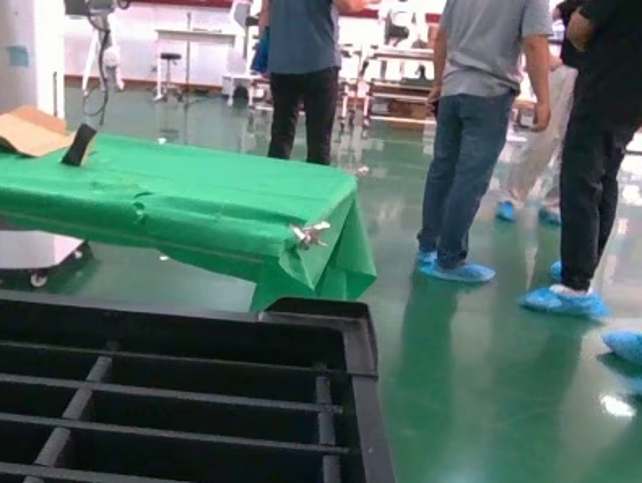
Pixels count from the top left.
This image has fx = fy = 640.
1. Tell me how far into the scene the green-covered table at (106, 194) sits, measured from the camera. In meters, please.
1.17
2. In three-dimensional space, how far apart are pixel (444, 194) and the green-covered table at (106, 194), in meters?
2.00
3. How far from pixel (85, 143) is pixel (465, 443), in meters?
1.28
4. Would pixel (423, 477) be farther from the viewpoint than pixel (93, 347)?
Yes.
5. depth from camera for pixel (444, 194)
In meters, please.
2.92
